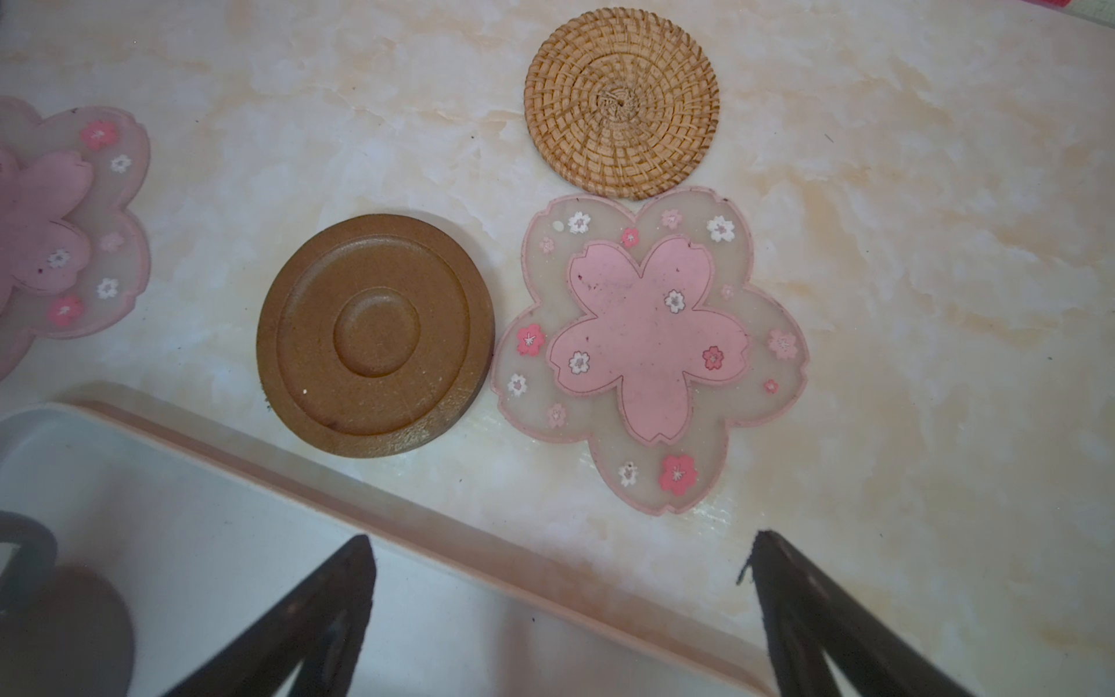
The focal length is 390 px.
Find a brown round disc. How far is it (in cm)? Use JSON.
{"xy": [377, 320], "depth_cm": 19.1}
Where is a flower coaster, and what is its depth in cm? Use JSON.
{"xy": [652, 354], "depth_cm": 19.5}
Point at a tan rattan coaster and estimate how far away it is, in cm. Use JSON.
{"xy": [621, 97], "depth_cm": 21.9}
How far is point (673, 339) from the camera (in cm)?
19.6
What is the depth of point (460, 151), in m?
0.21
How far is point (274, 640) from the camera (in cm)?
6.7
